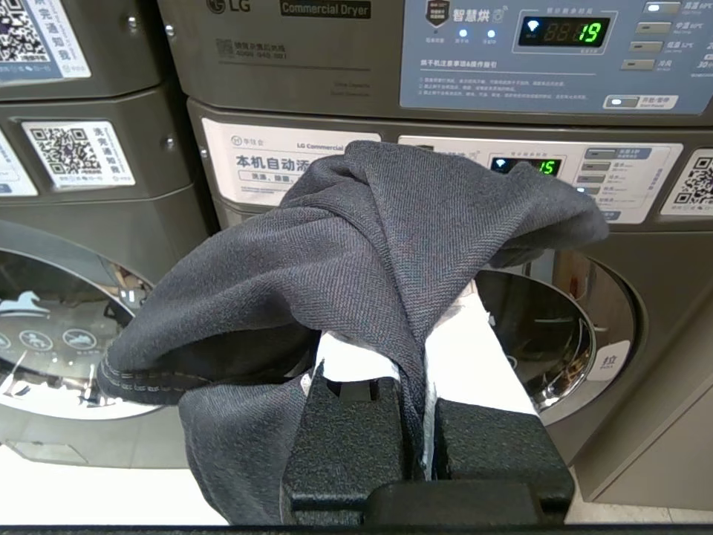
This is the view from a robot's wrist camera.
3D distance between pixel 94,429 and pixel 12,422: 7 inches
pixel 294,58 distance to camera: 17 inches
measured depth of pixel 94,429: 41 inches
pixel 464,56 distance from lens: 16 inches
